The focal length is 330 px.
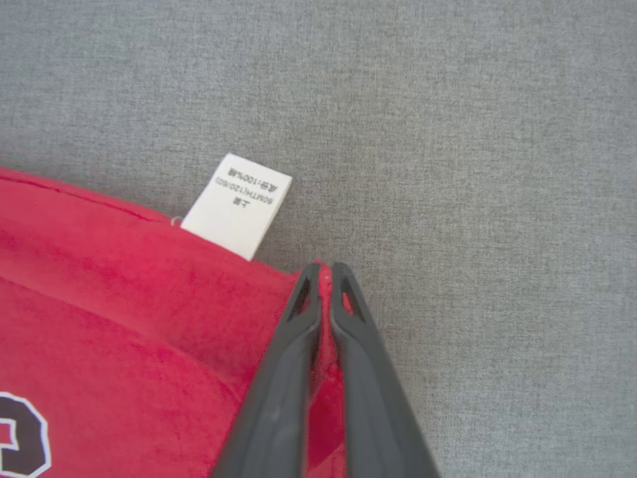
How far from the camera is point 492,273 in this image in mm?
127

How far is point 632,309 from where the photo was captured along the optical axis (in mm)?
124

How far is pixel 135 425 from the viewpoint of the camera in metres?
0.140

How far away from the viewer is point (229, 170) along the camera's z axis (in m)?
0.116

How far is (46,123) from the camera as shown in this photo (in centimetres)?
14.2

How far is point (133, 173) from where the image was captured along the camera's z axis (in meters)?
0.137

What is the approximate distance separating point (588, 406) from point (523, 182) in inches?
3.83

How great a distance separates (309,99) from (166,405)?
141mm

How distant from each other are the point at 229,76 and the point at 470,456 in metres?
0.187

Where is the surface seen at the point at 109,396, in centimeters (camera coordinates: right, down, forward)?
(-8.9, 6.7, 14.1)

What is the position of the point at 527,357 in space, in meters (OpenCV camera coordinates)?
(0.085, 0.048, 0.126)

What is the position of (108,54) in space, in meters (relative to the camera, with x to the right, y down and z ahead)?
(-0.091, -0.080, 0.142)

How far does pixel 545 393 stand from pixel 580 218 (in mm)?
73

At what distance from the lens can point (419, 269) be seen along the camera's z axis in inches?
5.05

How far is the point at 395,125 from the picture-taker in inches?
5.17

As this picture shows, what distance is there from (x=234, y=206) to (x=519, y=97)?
0.123 metres

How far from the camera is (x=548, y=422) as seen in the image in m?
0.126

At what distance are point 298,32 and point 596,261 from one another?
0.157m
